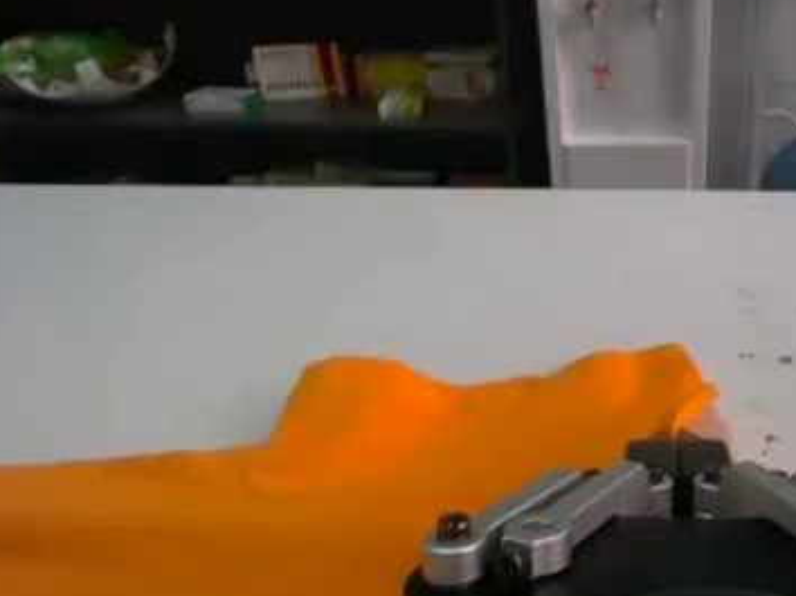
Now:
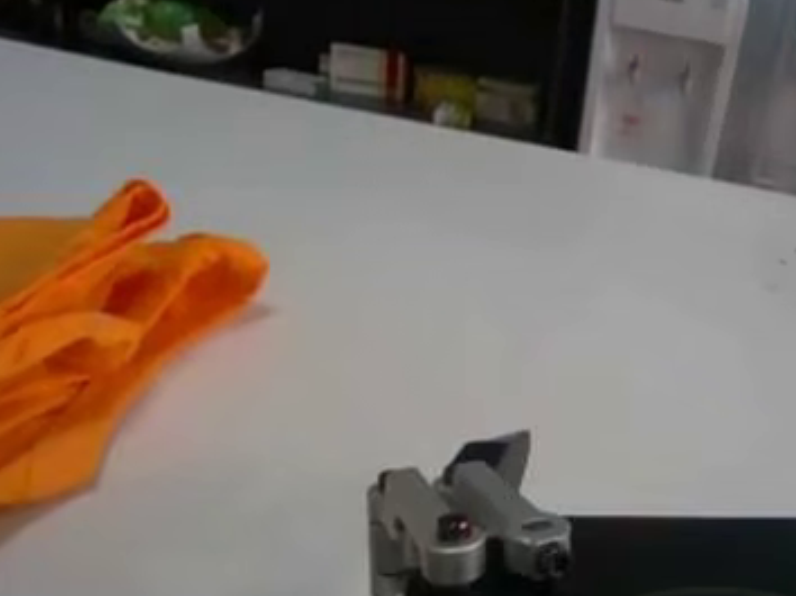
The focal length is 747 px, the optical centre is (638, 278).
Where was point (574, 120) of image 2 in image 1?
[536, 84]
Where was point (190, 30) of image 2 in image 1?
[86, 67]
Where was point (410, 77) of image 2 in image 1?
[349, 67]
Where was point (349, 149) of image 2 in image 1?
[68, 270]
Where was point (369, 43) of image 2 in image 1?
[296, 39]
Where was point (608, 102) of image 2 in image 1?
[570, 56]
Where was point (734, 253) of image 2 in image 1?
[703, 352]
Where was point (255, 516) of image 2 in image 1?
out of view
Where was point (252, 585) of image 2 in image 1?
out of view
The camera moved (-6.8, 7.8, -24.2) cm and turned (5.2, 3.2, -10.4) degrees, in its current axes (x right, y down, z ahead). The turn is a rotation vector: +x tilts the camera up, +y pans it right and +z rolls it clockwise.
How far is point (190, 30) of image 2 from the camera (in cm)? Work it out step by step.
In image 1: (86, 67)
Lens distortion: small
With the camera's turn undone = (86, 67) rotated by (-5.2, -3.2, 10.4) degrees = (78, 31)
Disparity in x = 78 − 190 = -112 px
Pixels from centre = 78 − 638 = -560 px
Depth = (focal length × move right − pixels from centre × move ahead) / disparity = (747 × (-6.8) − (-560) × (-24.2)) / (-112) = (-5079.6 − 13552) / (-112) = -18631.6 / (-112) = 166.4 cm
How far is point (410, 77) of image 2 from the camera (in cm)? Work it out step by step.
In image 1: (349, 67)
Lens distortion: small
With the camera's turn undone = (349, 67) rotated by (-5.2, -3.2, 10.4) degrees = (345, 83)
Disparity in x = 345 − 410 = -65 px
Pixels from centre = 345 − 638 = -293 px
Depth = (focal length × move right − pixels from centre × move ahead) / disparity = (747 × (-6.8) − (-293) × (-24.2)) / (-65) = (-5079.6 − 7090.6) / (-65) = -12170.2 / (-65) = 187.2 cm
